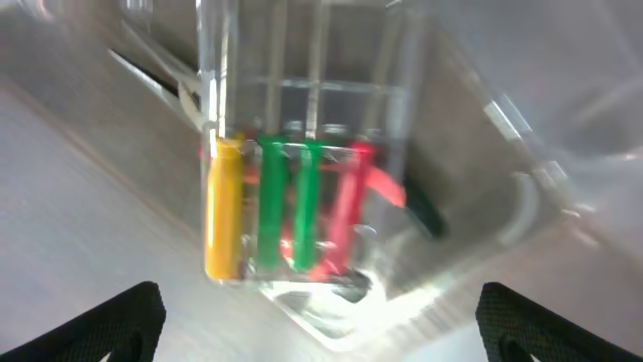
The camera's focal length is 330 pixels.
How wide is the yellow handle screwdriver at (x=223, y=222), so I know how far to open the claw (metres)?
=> 0.013
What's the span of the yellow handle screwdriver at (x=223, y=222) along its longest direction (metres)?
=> 0.053
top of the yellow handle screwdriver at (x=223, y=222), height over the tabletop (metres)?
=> 0.055
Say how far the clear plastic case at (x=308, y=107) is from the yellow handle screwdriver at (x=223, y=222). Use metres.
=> 0.063
